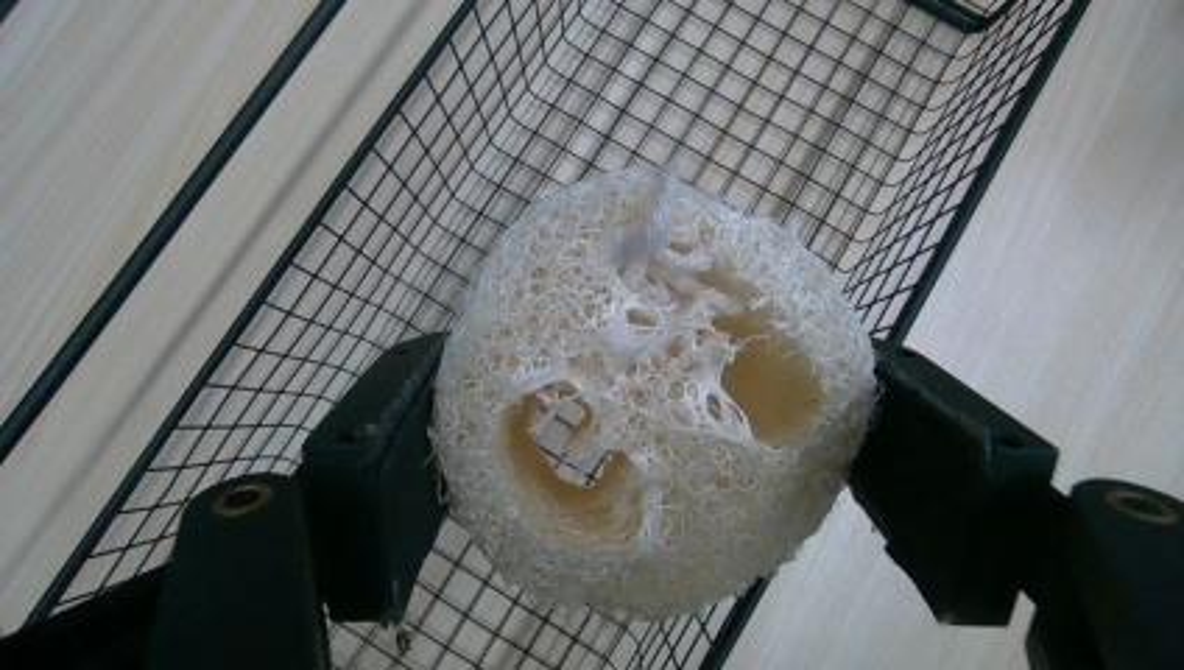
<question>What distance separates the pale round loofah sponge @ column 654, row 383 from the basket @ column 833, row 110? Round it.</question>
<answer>Roughly 22 centimetres in a straight line.</answer>
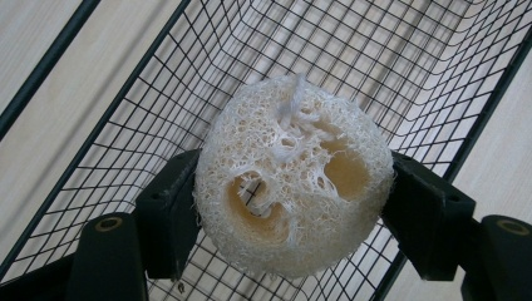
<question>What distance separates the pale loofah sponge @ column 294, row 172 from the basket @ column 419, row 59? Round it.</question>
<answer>Roughly 19 centimetres in a straight line.</answer>
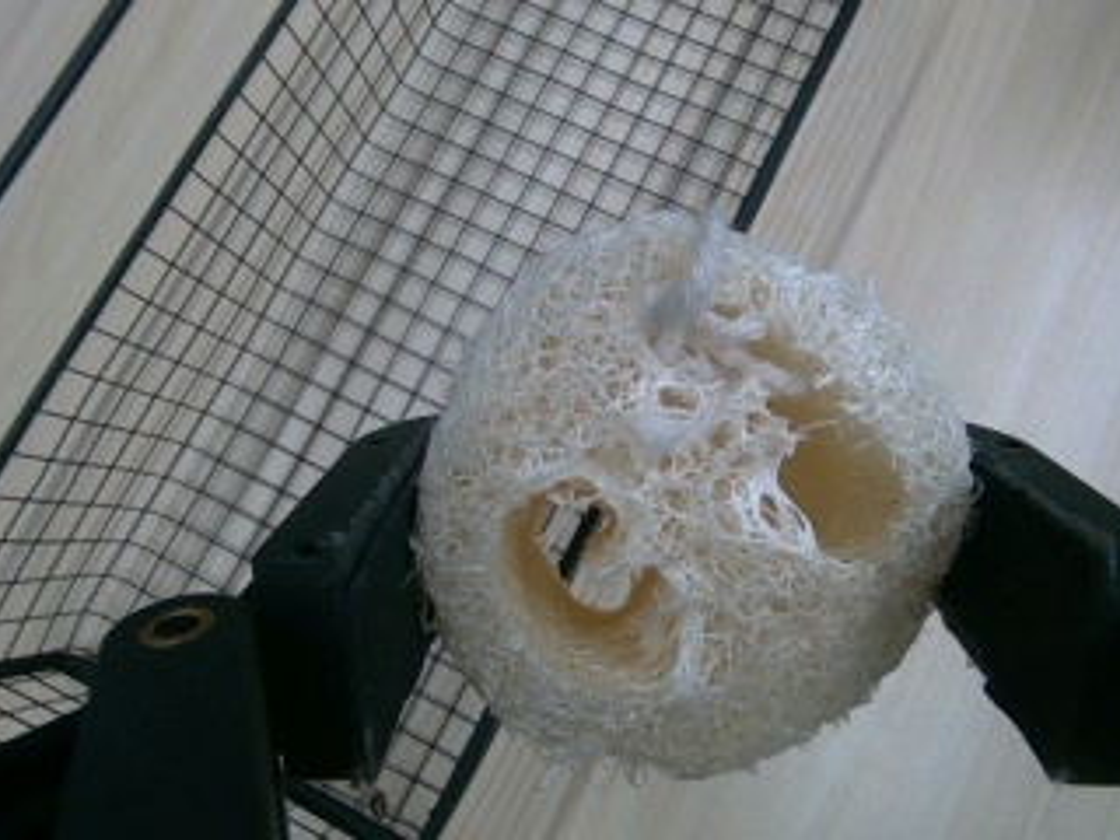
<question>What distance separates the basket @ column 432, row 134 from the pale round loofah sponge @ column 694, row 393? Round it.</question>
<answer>Roughly 26 centimetres in a straight line.</answer>
